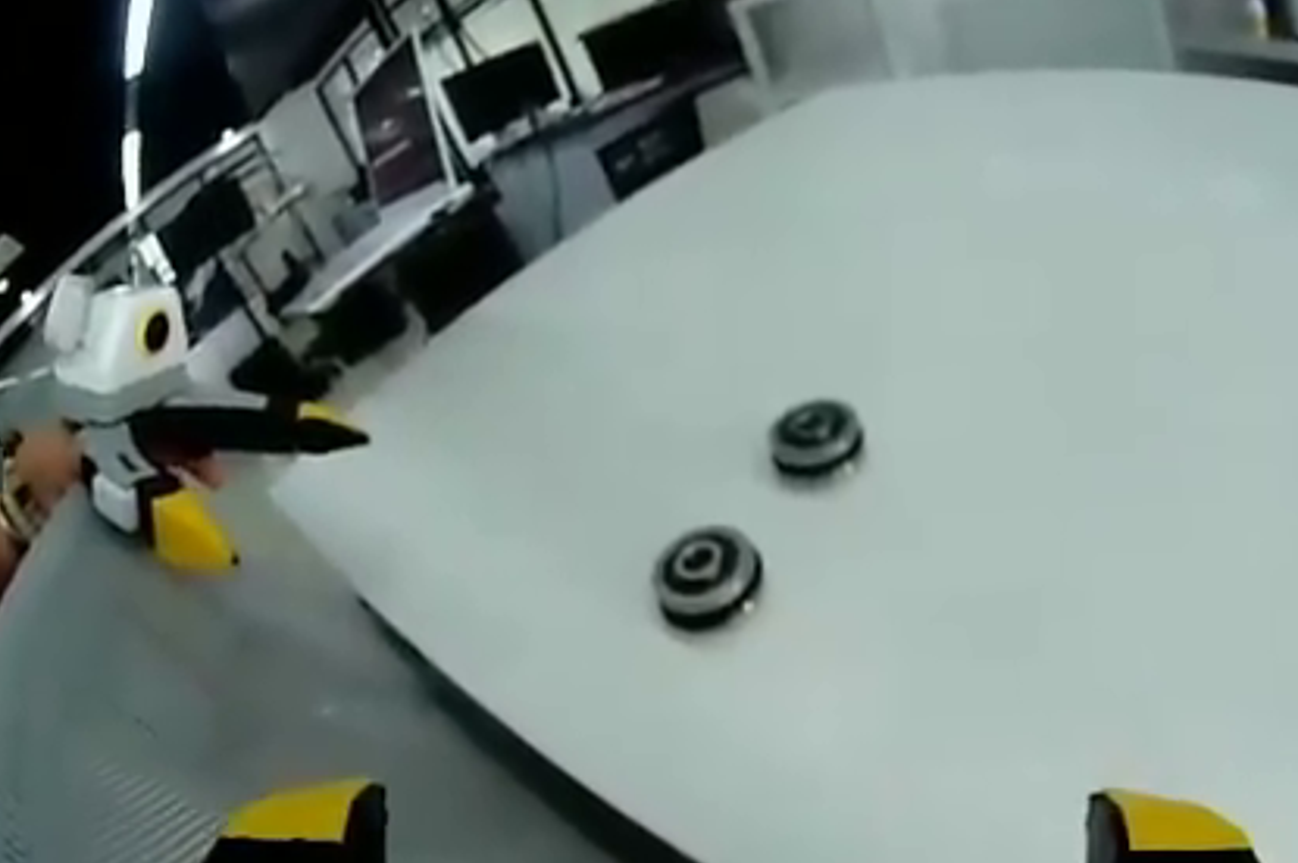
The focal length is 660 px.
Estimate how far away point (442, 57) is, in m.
3.840
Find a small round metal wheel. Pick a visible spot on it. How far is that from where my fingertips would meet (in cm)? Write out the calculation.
Where the fingertips would meet: at (755, 777), depth ≈ 12.5 cm
Small round metal wheel: at (711, 567), depth ≈ 24.7 cm
Ahead = object depth − fingertip depth = 24.7 − 12.5 = 12.2 cm
Right of the fingertips ≈ -1.3 cm
Down from the fingertips ≈ -2.7 cm
Straight-line distance = √(ahead² + right² + down²) = √(12.2² + (-1.3)² + (-2.7)²) = 12.6 cm
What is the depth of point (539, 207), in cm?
225.8
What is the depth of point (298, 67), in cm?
61.9
